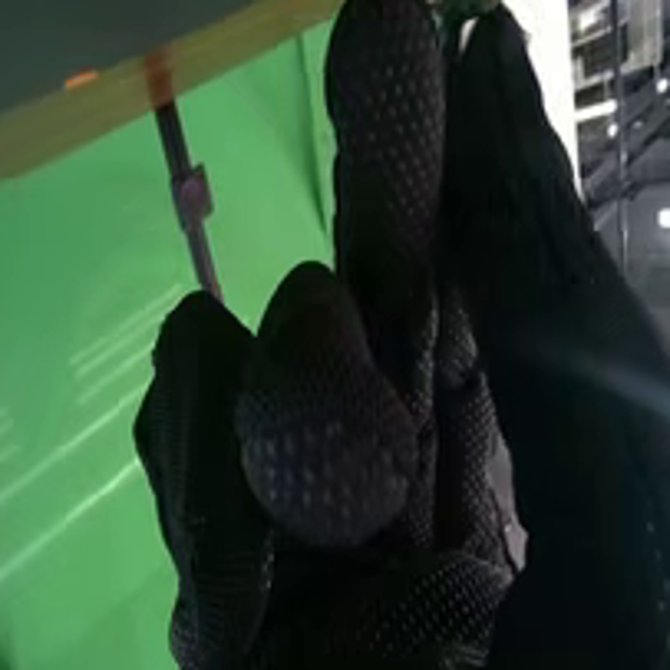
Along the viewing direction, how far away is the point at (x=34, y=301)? 1.002 meters
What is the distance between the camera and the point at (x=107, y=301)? 1.072 meters
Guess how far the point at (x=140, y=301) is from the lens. 1.107 meters
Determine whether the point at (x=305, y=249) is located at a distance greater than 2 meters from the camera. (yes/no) no
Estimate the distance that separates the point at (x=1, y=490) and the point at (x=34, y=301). 0.316 meters
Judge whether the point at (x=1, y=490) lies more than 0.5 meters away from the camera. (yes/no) yes
